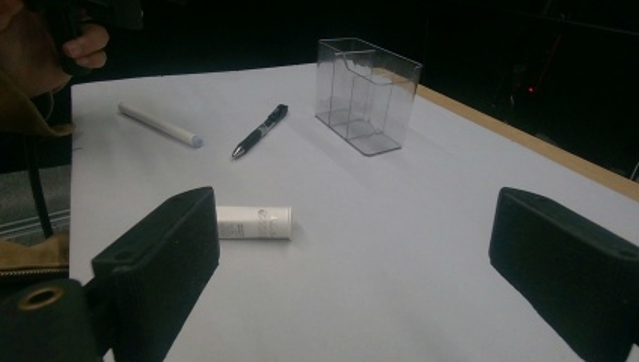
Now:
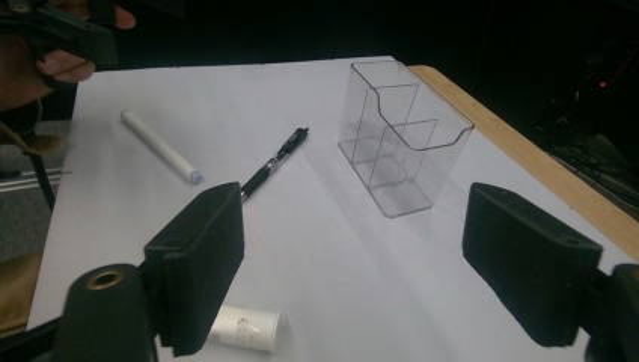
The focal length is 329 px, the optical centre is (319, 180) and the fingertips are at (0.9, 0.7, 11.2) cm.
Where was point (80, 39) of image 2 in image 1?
[114, 7]
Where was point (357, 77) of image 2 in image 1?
[326, 50]
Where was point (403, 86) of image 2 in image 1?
[364, 53]
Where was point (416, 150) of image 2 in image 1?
[380, 84]
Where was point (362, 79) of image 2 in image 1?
[330, 50]
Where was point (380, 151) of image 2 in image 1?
[350, 117]
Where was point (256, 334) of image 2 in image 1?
[275, 219]
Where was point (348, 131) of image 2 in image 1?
[322, 107]
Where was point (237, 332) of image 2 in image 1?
[258, 219]
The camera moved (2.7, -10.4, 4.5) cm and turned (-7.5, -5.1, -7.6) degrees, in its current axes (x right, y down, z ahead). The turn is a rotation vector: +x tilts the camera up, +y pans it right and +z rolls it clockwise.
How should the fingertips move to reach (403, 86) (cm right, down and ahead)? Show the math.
Match in image 1: (364, 53)
Lens distortion: small
Corrected for the turn = (364, 53) rotated by (7.5, 5.1, 7.6) degrees = (419, 7)
Parallax in y = 7 - 86 = -79 px
Pixels from centre = 7 - 180 = -173 px
Depth = (focal length * move down - pixels from centre * move ahead) / parallax = (329 * (-10.4) - (-173) * 4.5) / (-79) = (-3421.6 - (-778.5)) / (-79) = -2643.1 / (-79) = 33.5 cm
Right of the camera = (x - centre x) * depth / focal length = (403 - 319) * 33.5 / 329 = 8.6 cm
Down from the camera = (y - centre y) * depth / focal length = (86 - 180) * 33.5 / 329 = -9.6 cm
Offset = (right, down, depth) - fingertips = (8.6, -9.6, 33.5) - (0.9, 0.7, 11.2) = (7.7, -10.3, 22.3) cm
Between the fingers? no
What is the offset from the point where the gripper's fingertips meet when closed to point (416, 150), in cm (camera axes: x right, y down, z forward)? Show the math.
Match in image 1: (380, 84)
Lens distortion: small
Corrected for the turn = (380, 84) rotated by (7.5, 5.1, 7.6) degrees = (431, 44)
Parallax in y = 44 - 150 = -106 px
Pixels from centre = 44 - 180 = -136 px
Depth = (focal length * move down - pixels from centre * move ahead) / parallax = (329 * (-10.4) - (-136) * 4.5) / (-106) = (-3421.6 - (-612)) / (-106) = -2809.6 / (-106) = 26.5 cm
Right of the camera = (x - centre x) * depth / focal length = (416 - 319) * 26.5 / 329 = 7.8 cm
Down from the camera = (y - centre y) * depth / focal length = (150 - 180) * 26.5 / 329 = -2.4 cm
Offset = (right, down, depth) - fingertips = (7.8, -2.4, 26.5) - (0.9, 0.7, 11.2) = (6.9, -3.1, 15.3) cm
Between the fingers? no
